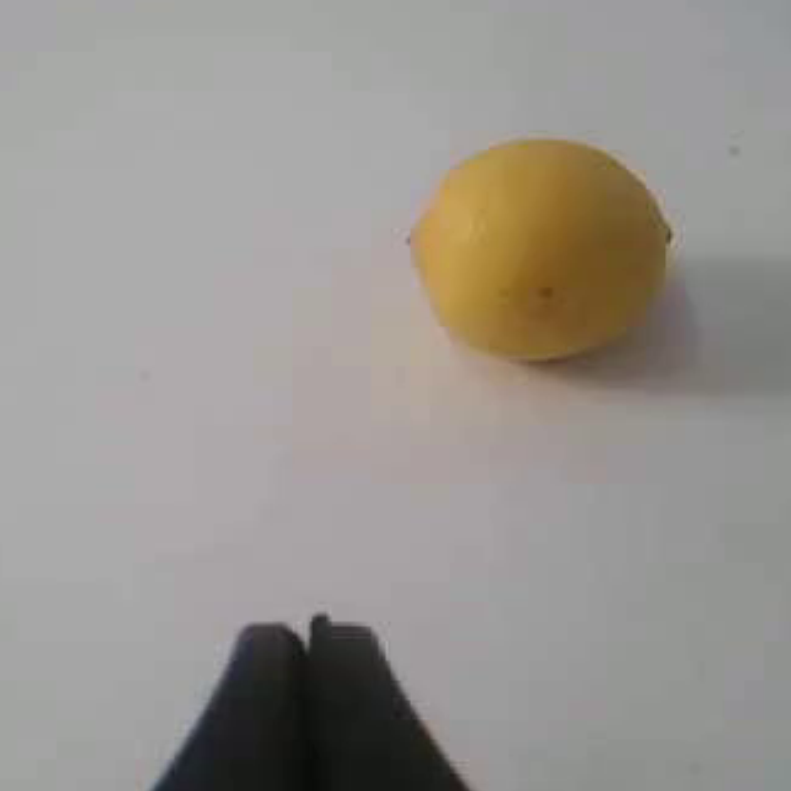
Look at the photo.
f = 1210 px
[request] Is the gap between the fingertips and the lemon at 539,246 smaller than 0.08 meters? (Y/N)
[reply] N.
